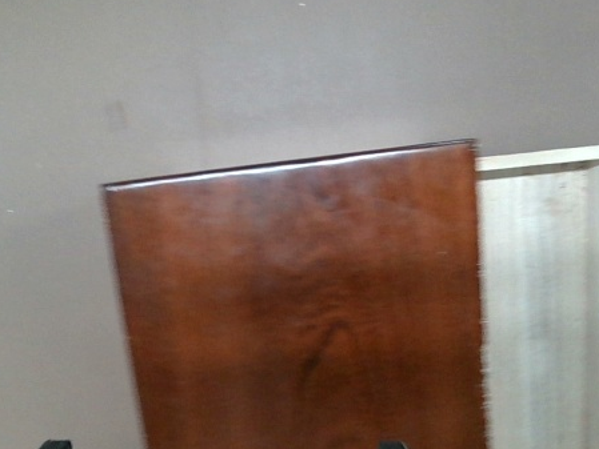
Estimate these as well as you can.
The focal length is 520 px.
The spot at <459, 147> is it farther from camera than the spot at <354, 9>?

No

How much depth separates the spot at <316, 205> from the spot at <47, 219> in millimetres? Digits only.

217

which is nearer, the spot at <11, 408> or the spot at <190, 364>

spot at <190, 364>

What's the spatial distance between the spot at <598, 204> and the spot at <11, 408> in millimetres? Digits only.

660

